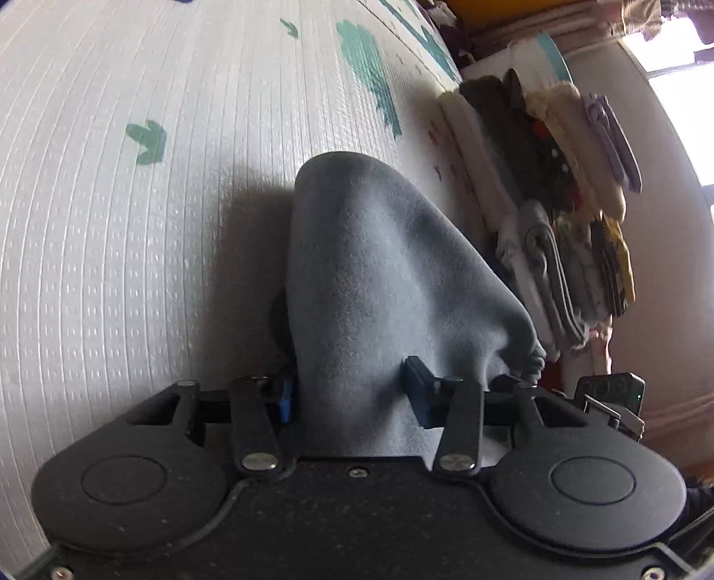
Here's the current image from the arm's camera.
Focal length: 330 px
Quick one: depth of the white play mat at pixel (x=133, y=222)?
a) 10.0 centimeters
b) 4.9 centimeters
-> a
depth of the grey-blue fleece garment at pixel (x=358, y=277)
a) 107.5 centimeters
b) 52.2 centimeters
c) 12.3 centimeters
d) 25.3 centimeters
-> c
In this picture, how far from the camera is the point at (x=179, y=176)?
a) 11.9 centimeters
b) 25.1 centimeters
-> a
Tell me the distance from the viewpoint to the point at (x=631, y=345).
a) 117.1 centimeters
b) 76.2 centimeters
-> a
